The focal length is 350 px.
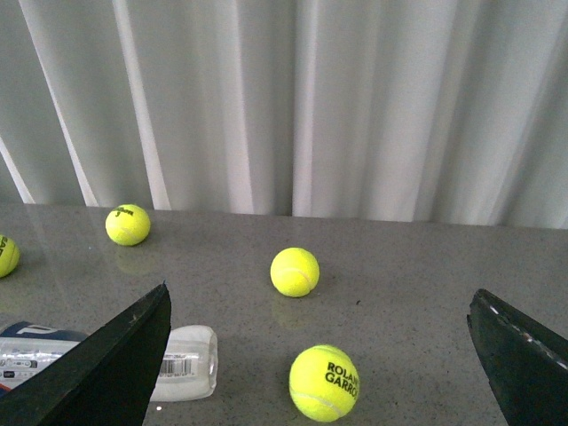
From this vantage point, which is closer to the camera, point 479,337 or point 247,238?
point 479,337

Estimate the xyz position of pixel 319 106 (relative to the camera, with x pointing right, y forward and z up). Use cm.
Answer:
(5.7, 57.0, 18.0)

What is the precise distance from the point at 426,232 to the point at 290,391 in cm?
42.7

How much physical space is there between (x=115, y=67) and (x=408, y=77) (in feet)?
1.579

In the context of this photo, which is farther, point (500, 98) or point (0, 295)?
point (500, 98)

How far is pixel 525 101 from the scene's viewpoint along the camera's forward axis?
544mm

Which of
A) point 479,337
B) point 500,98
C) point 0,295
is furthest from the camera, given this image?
point 500,98

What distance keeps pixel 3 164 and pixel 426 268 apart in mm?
814

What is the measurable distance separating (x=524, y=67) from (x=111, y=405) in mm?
655

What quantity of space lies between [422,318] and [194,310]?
0.303 metres

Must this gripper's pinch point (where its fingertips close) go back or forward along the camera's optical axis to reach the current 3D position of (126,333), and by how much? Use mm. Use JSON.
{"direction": "back", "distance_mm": 23}

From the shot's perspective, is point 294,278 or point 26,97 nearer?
point 294,278

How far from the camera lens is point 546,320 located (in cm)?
46.3

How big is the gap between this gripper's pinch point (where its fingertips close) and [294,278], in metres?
0.371

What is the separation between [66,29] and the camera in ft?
1.788

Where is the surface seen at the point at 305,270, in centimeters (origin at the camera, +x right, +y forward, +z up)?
(2.8, 46.9, -7.0)

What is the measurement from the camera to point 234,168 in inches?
25.85

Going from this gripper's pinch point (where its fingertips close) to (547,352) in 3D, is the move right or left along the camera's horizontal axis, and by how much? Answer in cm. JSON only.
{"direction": "right", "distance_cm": 4.7}

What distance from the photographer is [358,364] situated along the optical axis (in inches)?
15.87

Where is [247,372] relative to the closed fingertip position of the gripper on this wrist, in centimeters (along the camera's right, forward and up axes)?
(-4.9, 29.2, -15.0)

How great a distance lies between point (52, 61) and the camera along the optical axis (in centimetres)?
55.7

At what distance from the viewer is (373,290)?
512 millimetres

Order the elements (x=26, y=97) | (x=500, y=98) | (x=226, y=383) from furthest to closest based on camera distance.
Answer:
(x=26, y=97) → (x=500, y=98) → (x=226, y=383)

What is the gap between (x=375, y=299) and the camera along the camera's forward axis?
0.496m

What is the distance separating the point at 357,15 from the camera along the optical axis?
51.9 cm

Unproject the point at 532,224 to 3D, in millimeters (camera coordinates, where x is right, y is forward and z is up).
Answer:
(491, 694, -13)

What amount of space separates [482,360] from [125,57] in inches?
24.39
